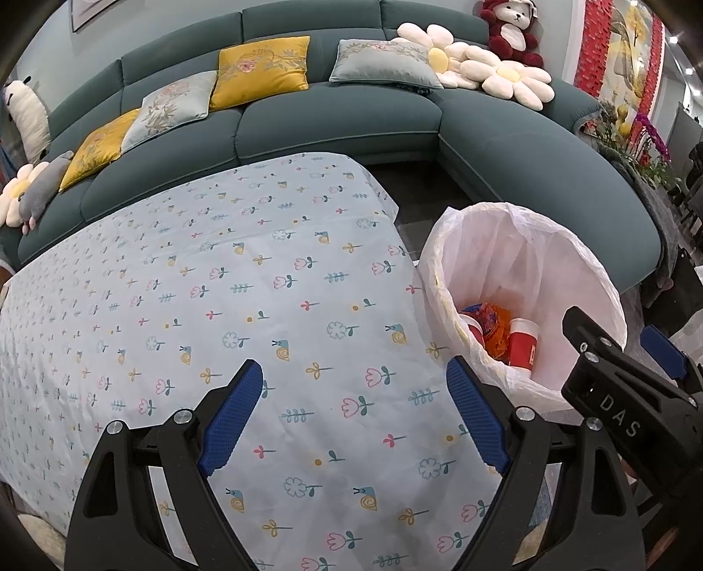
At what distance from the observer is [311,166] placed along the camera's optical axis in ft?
1.30

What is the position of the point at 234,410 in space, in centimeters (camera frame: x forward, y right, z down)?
(8.4, -4.3, 4.6)

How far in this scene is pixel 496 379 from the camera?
0.17m

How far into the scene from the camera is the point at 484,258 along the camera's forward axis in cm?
34.7

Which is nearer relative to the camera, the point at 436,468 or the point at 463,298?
the point at 436,468

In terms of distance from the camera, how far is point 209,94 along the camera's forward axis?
79.1cm

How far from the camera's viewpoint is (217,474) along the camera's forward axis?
15.1 cm

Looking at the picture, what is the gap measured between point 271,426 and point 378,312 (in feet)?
0.43

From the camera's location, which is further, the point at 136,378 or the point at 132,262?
the point at 132,262

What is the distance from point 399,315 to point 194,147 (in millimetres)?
845

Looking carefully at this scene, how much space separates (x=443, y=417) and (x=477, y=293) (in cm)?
26.3

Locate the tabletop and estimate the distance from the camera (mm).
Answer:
[211, 281], 263 mm

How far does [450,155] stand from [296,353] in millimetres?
816

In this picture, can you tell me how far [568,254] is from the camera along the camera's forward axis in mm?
268

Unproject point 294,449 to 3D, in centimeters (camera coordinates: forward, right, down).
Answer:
(16.9, -4.3, 12.1)

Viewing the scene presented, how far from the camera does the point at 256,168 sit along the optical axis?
1.338 feet

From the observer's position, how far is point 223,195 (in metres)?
0.36

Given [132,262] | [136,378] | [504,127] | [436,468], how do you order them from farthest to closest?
[504,127]
[132,262]
[136,378]
[436,468]
